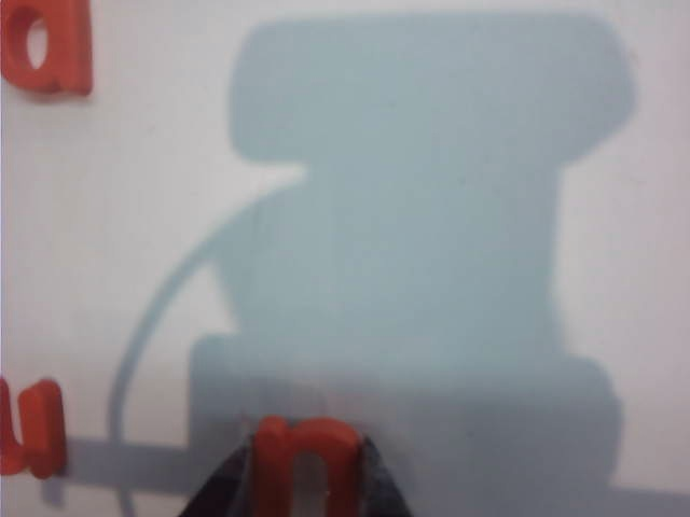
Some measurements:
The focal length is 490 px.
In camera coordinates, the spot at (280,270) has a depth of 11.2 cm.
The photo places the spot at (550,166) at a depth of 10.1 cm.
The distance from the camera to the spot at (281,197) is 11.0 cm.
The camera is separated from the spot at (582,414) by 10.6 cm.
